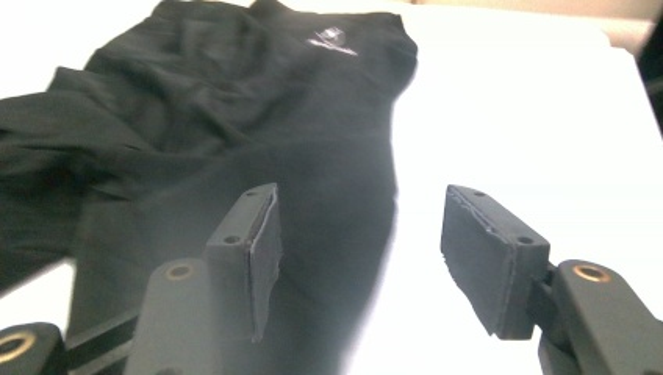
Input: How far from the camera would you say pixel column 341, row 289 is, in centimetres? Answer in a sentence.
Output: From the lens, pixel column 341, row 289 is about 17.6 cm away.
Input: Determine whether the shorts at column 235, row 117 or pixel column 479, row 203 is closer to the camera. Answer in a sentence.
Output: Of the shorts at column 235, row 117 and pixel column 479, row 203, the camera is closer to pixel column 479, row 203.
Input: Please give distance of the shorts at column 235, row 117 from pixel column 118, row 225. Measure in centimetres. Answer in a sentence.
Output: In the real scene, the shorts at column 235, row 117 and pixel column 118, row 225 are separated by 10.4 cm, point to point.
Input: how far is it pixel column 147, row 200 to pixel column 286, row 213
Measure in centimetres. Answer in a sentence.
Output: A straight line from pixel column 147, row 200 to pixel column 286, row 213 would be 8.6 cm long.
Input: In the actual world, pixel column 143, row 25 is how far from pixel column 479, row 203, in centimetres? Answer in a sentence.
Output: The Euclidean distance from pixel column 143, row 25 to pixel column 479, row 203 measures 41.0 cm.
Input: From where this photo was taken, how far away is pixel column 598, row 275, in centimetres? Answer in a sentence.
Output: Looking through the camera, pixel column 598, row 275 is about 6.4 cm away.
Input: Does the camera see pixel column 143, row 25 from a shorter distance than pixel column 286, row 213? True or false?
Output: False.
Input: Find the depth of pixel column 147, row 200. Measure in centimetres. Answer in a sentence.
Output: The camera is separated from pixel column 147, row 200 by 20.5 cm.
